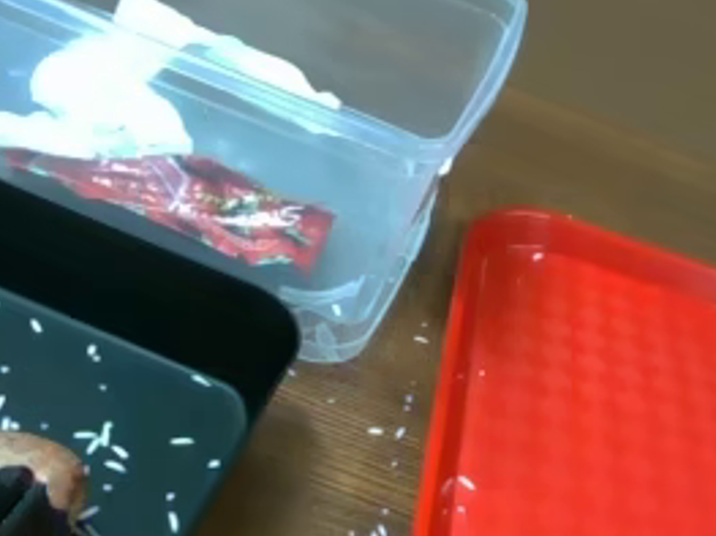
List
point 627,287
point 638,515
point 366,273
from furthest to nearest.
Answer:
point 627,287 > point 366,273 > point 638,515

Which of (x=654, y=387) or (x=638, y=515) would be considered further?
(x=654, y=387)

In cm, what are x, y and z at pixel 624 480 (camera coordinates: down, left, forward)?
(8.3, -10.5, 34.0)

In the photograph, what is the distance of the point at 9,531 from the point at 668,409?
0.334m

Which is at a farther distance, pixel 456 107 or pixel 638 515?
pixel 456 107

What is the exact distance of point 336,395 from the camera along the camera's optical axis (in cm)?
34.4

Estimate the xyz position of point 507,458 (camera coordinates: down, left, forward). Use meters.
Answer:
(0.072, -0.058, 0.336)

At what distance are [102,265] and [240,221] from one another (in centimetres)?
6.7

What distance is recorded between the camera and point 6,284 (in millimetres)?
341

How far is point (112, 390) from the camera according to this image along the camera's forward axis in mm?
317

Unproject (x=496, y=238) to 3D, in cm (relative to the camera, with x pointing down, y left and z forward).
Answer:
(-1.5, -7.1, 44.5)

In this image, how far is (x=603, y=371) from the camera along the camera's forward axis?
15.28 inches

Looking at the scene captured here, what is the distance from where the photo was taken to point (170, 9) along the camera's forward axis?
48.7cm

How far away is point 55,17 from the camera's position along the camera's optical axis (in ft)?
1.005

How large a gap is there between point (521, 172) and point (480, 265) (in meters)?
0.110

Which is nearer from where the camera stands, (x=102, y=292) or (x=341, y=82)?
(x=102, y=292)

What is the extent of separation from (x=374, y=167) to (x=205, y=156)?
84 mm

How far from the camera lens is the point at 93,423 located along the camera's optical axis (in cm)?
30.6

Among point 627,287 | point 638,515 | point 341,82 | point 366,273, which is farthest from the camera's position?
point 341,82

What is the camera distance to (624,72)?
22.87 inches

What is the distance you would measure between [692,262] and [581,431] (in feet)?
0.476

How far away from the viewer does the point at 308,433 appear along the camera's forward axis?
328mm

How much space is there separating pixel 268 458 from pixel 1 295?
114 mm
